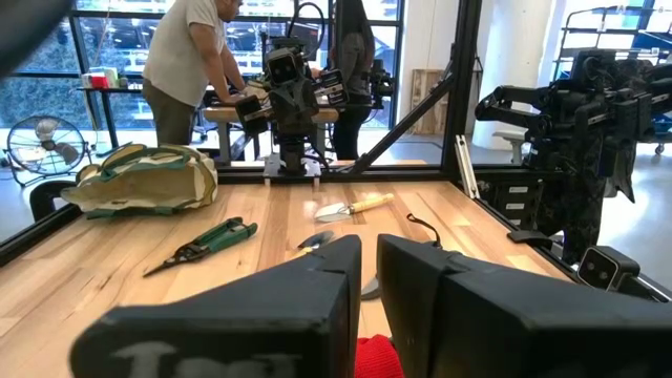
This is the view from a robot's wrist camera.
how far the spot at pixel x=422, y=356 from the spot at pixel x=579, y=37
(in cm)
564
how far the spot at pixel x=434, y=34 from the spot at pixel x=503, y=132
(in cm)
347
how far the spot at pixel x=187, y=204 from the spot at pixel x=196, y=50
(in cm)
141
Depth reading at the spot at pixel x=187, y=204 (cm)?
57
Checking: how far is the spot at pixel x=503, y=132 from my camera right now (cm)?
170
